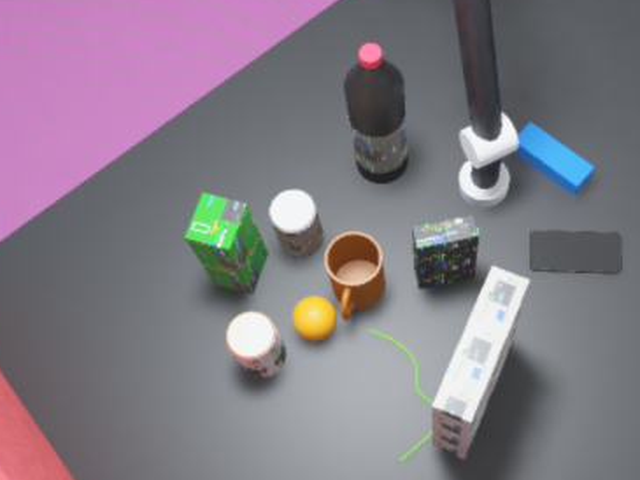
[INFO] Euclidean the can seen at (297, 223)–the box seen at (477, 361): 1.3 ft
[INFO] Euclidean the mug seen at (355, 267)–the block seen at (553, 158): 1.2 ft
[INFO] Euclidean the surface at (497, 135)–the surface at (320, 312): 1.2 ft
[INFO] Euclidean the surface at (279, 367)–the surface at (481, 21): 2.0 ft
